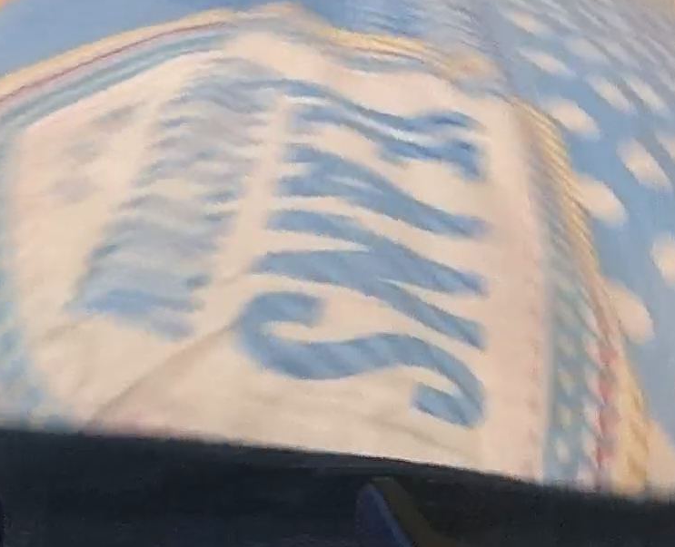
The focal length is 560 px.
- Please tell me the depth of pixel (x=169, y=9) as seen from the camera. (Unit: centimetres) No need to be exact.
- Maybe 32 centimetres.
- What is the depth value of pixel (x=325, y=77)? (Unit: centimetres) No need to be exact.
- Roughly 29 centimetres.
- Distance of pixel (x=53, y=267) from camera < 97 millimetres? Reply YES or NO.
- NO
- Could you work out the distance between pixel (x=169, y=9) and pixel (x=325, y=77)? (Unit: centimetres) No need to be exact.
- Estimated: 12 centimetres.
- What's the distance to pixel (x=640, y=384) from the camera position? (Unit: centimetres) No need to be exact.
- 20 centimetres or so.
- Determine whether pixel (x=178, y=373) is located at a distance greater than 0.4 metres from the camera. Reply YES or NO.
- NO
